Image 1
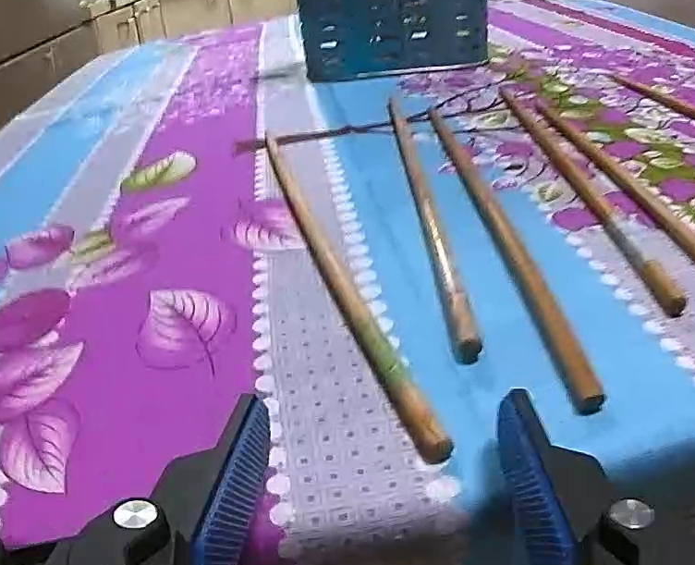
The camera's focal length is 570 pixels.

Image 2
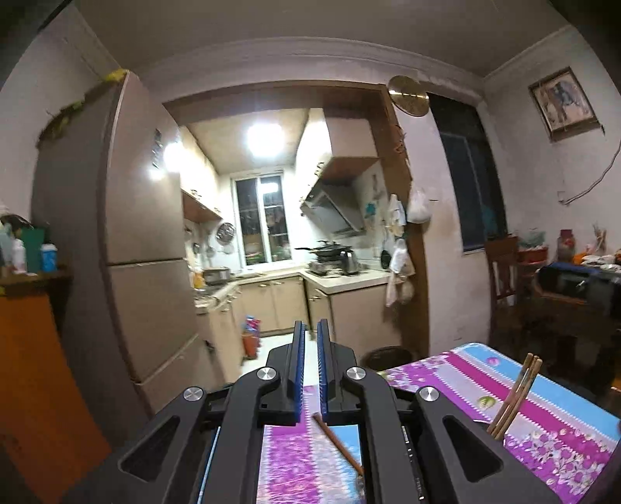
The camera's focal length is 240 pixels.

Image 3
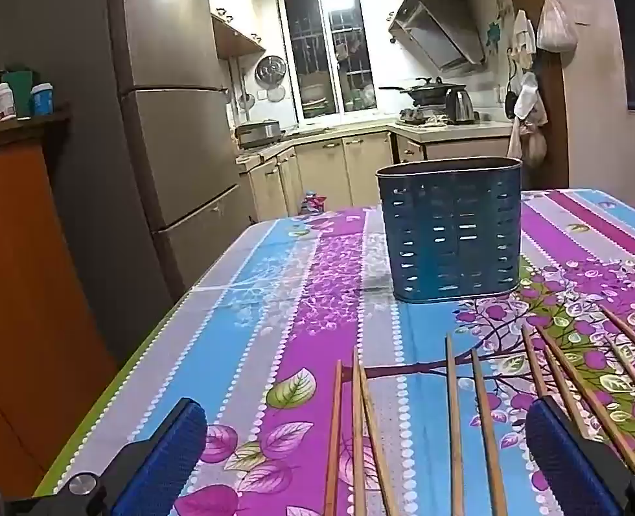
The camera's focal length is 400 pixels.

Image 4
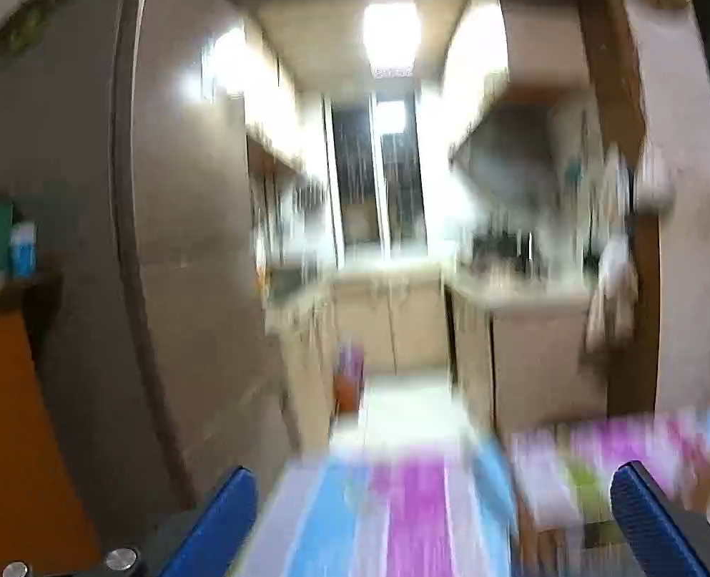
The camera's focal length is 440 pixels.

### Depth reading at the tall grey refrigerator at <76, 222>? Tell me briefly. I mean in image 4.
Estimated at 28.1in.

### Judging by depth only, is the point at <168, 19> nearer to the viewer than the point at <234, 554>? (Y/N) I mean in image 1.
N

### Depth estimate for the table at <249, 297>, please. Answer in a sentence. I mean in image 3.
I'd say 20.6in.

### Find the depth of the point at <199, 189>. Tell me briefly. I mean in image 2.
About 81.1in from the camera.

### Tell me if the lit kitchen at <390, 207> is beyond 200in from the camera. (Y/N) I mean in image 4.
N

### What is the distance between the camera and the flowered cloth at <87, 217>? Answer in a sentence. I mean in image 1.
That's 10.3in.

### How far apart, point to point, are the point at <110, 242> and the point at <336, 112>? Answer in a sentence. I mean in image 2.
I get 65.0in.

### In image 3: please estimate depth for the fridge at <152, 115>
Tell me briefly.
About 34.5in.

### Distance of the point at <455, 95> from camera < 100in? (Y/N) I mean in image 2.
Y

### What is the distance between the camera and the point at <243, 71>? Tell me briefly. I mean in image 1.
Around 18.8in.

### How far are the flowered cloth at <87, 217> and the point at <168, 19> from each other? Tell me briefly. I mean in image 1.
Approximately 120.1in.

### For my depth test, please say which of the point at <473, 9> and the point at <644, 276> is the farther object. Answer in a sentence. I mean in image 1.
I think the point at <473, 9>.

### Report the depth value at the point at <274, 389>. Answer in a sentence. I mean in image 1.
I'd say 6.1in.

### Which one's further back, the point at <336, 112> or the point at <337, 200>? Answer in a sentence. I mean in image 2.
The point at <337, 200>, it's more distant.

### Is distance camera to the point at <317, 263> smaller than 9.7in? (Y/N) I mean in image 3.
N

